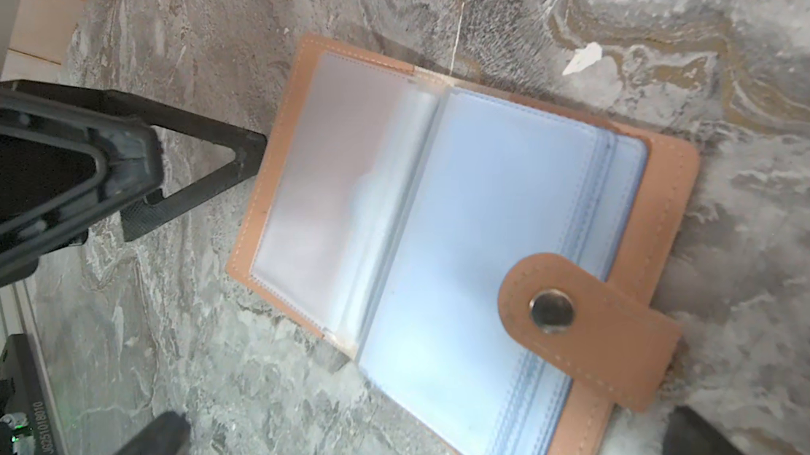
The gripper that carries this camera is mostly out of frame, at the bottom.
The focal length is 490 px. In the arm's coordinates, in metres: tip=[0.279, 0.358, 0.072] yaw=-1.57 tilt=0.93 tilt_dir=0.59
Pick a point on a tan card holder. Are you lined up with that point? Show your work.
Tan card holder: at (440, 260)
Spot straight below the gripper: (541, 401)
Gap right in the image ≈ -0.029 m
Gap up in the image ≈ 0.036 m
Image right, in the arm's axes = (cos(yaw), sin(yaw)) = (cos(-1.57), sin(-1.57)) = (0.001, -1.000)
Image up, in the arm's axes = (-sin(yaw), cos(yaw)) = (1.000, 0.001)
Move = gap right * image right + gap up * image up = -0.029 * (0.001, -1.000) + 0.036 * (1.000, 0.001) = (0.036, 0.029) m
Goal = tip + move = (0.279, 0.358) + (0.036, 0.029) = (0.315, 0.387) m
Distance to move = sqrt(0.036^2 + 0.029^2) = 0.046 m
Lined up (within 0.02 m)? 0.046 >= 0.02, so no
